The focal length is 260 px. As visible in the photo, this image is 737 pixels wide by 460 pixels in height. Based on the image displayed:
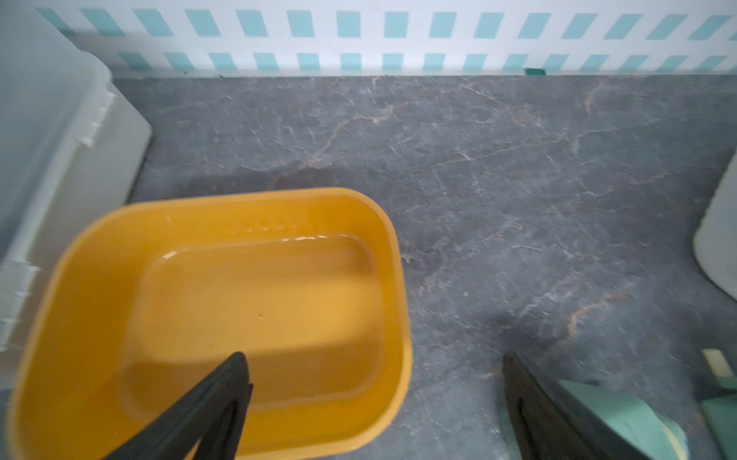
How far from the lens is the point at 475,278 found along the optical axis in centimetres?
25.1

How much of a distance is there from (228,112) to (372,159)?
0.189m

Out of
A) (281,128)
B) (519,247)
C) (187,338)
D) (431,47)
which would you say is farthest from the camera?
(431,47)

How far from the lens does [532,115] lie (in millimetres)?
322

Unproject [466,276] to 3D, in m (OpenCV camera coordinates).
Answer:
(0.096, 0.042, 0.252)

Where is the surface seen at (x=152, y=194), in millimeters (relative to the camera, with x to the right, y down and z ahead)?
(-231, -35, 278)

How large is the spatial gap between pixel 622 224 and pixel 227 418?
37.5 centimetres

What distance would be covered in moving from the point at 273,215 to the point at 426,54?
0.301 meters

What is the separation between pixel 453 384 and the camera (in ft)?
0.727

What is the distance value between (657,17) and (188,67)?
2.048ft

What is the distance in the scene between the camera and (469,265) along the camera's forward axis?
0.256 metres

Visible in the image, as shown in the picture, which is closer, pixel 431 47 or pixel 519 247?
pixel 519 247

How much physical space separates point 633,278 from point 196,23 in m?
0.552

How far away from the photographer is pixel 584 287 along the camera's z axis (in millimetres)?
249

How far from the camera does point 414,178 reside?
0.289 m

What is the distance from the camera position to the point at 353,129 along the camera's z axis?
31.1 cm

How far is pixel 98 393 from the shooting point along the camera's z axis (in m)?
0.195

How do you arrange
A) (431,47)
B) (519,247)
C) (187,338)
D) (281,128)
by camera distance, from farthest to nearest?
(431,47) > (281,128) > (519,247) > (187,338)

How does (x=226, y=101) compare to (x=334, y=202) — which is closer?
(x=334, y=202)

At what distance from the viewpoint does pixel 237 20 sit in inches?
12.12

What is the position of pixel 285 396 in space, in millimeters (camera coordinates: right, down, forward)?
(-68, 128, 216)

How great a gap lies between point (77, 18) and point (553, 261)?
0.593 metres

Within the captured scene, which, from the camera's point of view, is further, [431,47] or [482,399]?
[431,47]
